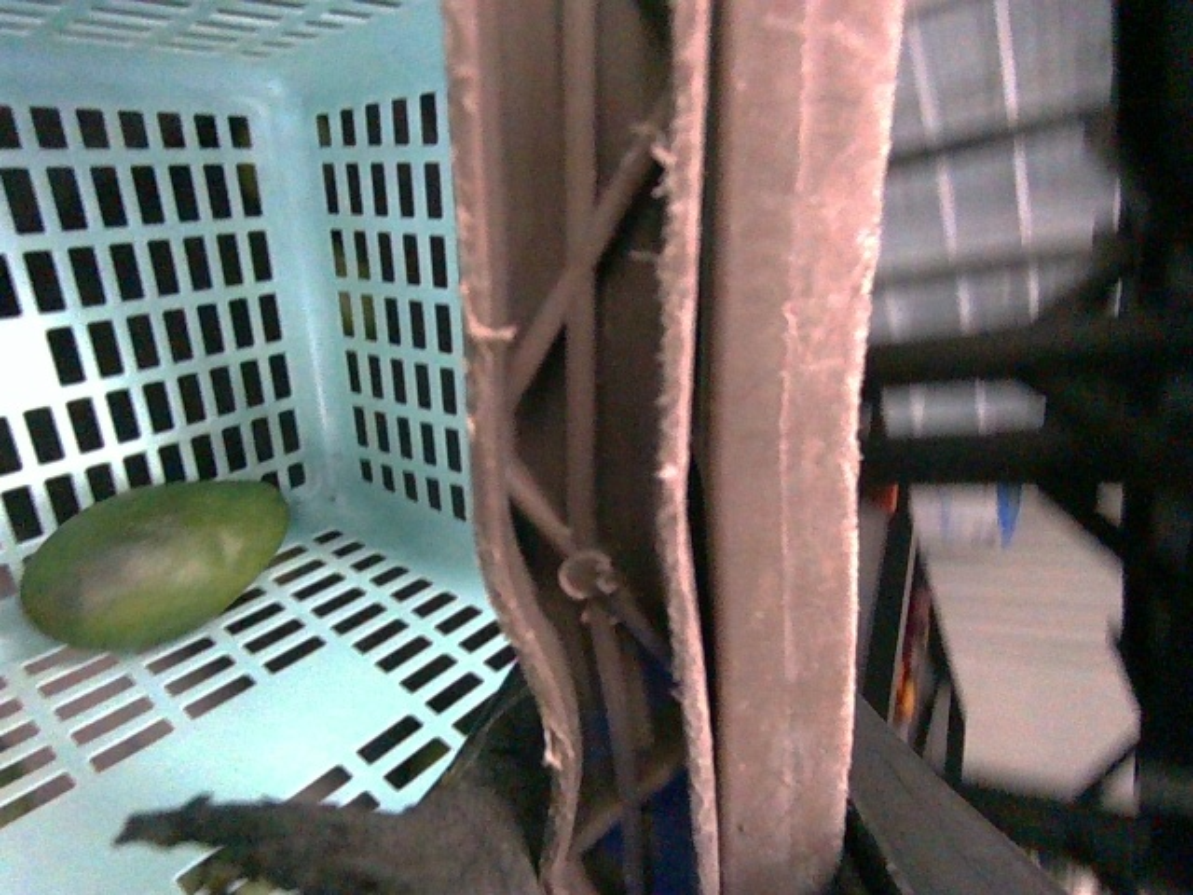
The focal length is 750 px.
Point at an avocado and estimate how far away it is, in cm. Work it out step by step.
Position in the image: (153, 562)
Opposite edges: (130, 491), (184, 634)
Span in pixels = sqrt((184 - 130)^2 + (634 - 491)^2) = 153 px
Physical span: about 6.1 cm
Depth = focal length * physical span / span in pixels = 750 * 6.1 / 153 = 29.9 cm
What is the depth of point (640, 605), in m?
0.075
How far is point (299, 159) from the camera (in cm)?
31.9
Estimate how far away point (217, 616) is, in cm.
30.1
